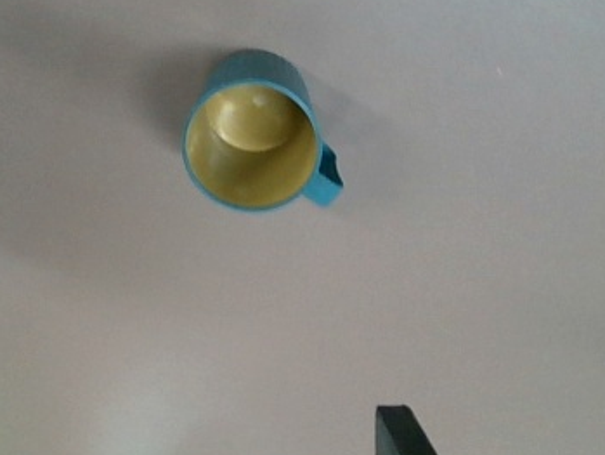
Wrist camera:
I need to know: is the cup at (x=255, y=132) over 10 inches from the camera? Yes
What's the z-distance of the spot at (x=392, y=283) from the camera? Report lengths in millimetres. 540
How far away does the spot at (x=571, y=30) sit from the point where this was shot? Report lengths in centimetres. 45.4
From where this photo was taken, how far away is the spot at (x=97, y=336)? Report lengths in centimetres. 56.0
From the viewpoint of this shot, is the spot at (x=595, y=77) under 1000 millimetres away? Yes
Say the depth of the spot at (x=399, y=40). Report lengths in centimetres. 45.5
